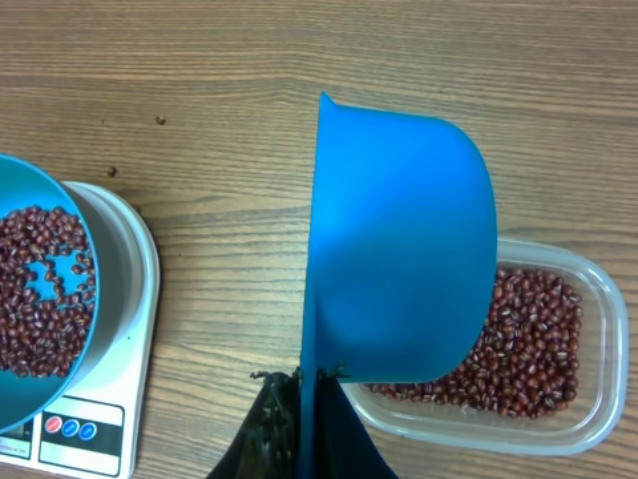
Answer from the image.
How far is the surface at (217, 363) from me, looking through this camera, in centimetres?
33.2 centimetres
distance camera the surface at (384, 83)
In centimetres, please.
33.9 centimetres
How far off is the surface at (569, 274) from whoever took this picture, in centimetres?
25.4 centimetres
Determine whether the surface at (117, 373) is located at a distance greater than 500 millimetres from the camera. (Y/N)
N
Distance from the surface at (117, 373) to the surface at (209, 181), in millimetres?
161 millimetres
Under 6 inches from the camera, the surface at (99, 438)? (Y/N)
N
